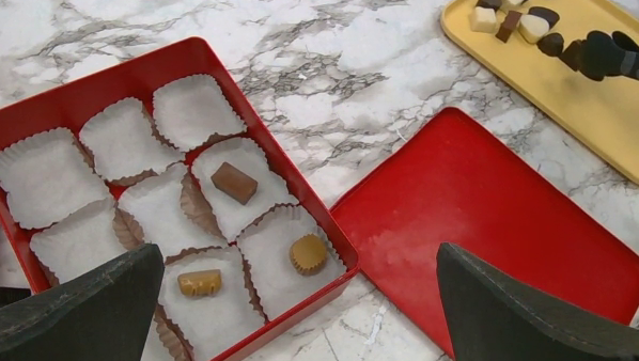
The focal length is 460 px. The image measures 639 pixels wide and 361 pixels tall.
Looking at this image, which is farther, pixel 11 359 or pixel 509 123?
pixel 509 123

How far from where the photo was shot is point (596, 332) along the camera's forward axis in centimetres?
7.6

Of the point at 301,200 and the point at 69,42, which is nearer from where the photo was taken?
the point at 301,200

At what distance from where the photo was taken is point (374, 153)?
1.470 feet

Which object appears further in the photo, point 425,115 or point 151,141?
point 425,115

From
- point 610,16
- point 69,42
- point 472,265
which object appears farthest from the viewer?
point 610,16

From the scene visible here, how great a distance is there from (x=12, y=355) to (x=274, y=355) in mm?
294

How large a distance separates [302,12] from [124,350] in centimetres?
47.0

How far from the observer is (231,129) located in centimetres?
40.8

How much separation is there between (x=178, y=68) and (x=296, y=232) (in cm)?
18.3

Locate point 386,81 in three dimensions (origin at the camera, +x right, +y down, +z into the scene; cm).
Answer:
(7.1, -10.4, 49.3)

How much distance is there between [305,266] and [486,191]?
0.20 m

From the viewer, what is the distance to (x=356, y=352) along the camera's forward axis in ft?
1.18

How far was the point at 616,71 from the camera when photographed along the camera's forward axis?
44.4cm

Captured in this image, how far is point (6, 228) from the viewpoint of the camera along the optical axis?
30.6 centimetres

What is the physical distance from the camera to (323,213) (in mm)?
354

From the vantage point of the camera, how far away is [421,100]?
48.7 cm

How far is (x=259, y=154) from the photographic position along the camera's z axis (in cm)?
40.1

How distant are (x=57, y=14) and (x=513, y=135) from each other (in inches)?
19.18

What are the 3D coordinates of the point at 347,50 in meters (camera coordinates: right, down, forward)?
(0.031, -0.141, 0.506)

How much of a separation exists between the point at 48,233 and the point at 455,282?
1.104 ft

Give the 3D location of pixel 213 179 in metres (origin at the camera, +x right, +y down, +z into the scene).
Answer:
(-0.090, 0.000, 0.391)

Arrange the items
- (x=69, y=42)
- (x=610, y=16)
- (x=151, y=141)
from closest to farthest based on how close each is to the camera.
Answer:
(x=151, y=141)
(x=69, y=42)
(x=610, y=16)
